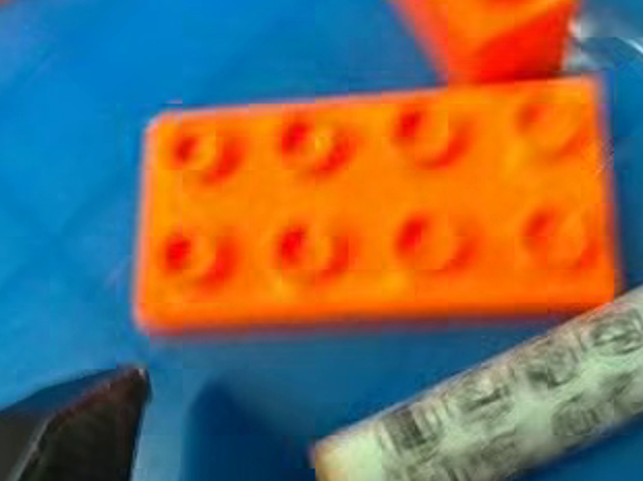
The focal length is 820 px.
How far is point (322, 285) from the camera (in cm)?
10.6
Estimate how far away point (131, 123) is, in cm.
12.7
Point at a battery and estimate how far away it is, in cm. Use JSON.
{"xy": [635, 355], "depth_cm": 9.5}
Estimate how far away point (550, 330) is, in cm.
10.6
